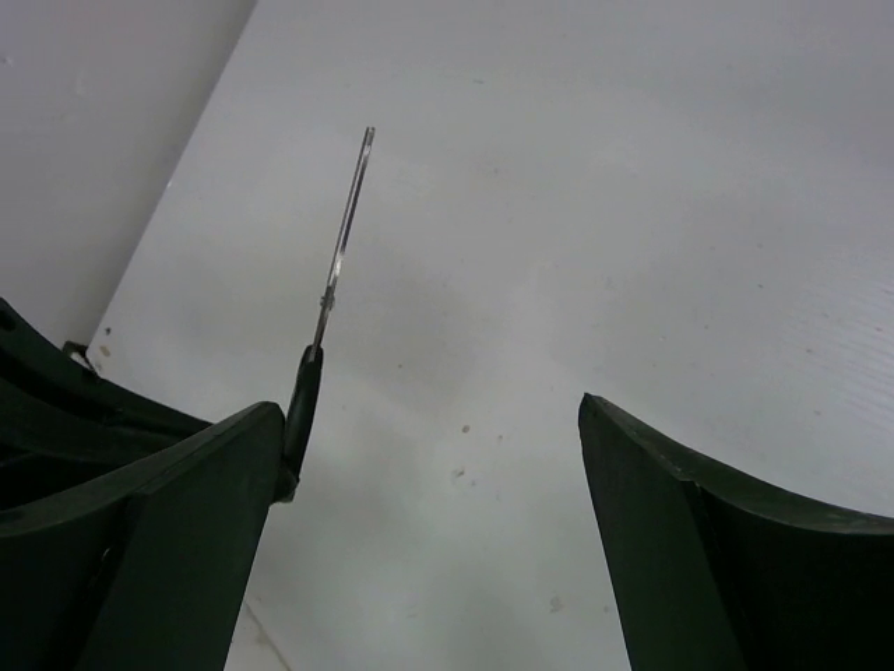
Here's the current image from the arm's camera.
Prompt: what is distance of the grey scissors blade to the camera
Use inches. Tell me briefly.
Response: Roughly 16.7 inches.

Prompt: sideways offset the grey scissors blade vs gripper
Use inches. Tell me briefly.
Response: Best guess: 3.4 inches to the left.

